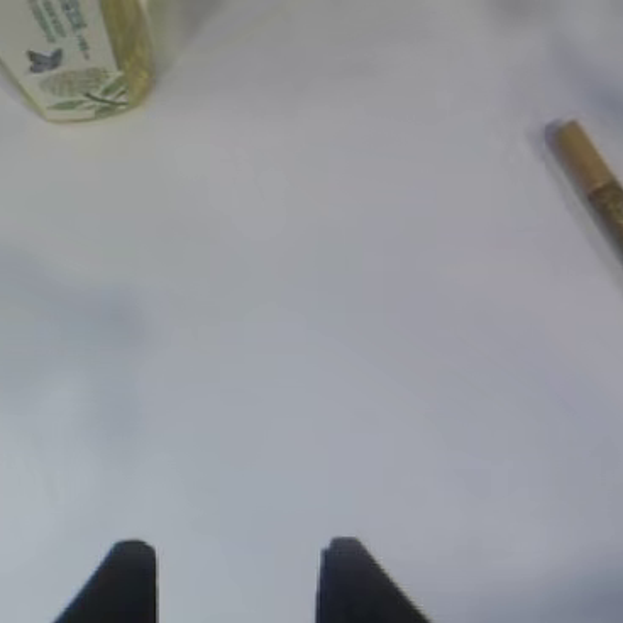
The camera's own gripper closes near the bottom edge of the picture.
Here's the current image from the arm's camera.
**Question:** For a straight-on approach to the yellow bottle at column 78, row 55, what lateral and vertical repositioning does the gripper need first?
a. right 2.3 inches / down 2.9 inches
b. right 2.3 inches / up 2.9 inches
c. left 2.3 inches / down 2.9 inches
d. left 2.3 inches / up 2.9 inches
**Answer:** d

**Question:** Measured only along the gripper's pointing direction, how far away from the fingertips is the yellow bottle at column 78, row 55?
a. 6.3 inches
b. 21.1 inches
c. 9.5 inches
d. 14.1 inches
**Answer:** c

